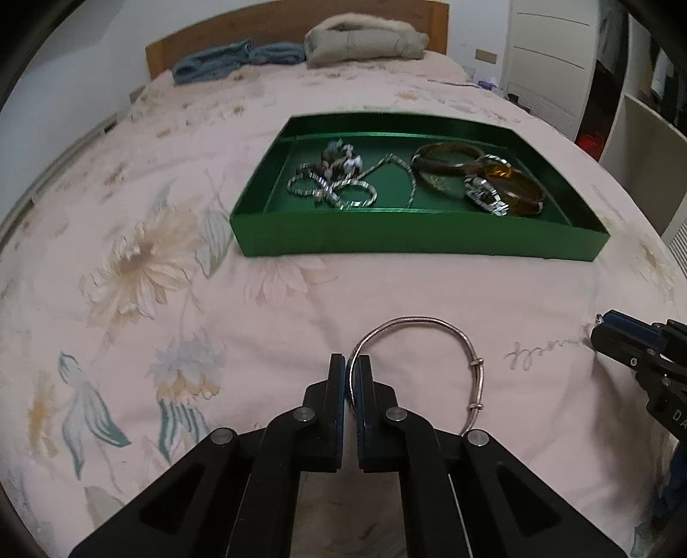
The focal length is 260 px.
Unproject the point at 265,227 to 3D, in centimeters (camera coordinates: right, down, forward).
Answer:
(-5.0, -3.9, 15.0)

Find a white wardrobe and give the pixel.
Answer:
(554, 56)

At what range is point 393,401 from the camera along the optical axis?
8.2cm

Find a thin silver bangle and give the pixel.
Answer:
(467, 348)

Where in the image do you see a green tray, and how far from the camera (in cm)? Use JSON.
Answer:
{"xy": [411, 247], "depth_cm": 16.0}

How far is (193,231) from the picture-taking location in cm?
18.3

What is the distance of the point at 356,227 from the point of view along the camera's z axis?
15.1 cm

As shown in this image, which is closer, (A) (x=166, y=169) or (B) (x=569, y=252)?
(B) (x=569, y=252)

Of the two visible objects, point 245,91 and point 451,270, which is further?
point 245,91

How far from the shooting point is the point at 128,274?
6.24 inches

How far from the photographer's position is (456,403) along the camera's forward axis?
4.32 inches

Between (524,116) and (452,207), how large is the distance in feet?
2.035

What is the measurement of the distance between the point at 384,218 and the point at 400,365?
0.080 meters

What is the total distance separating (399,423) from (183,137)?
542 millimetres

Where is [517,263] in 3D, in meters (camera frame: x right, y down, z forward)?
(0.117, -0.020, 0.158)

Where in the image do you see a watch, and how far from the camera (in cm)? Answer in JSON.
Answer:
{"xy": [485, 198], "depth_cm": 18.8}

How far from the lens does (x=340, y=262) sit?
161 mm

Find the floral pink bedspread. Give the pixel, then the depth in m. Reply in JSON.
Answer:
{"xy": [128, 257], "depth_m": 0.170}

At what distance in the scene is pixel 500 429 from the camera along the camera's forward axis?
100 mm

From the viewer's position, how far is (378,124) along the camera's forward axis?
0.911 feet

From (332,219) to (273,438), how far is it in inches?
4.66

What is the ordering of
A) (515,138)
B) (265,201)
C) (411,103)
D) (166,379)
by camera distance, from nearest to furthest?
(166,379) → (265,201) → (515,138) → (411,103)
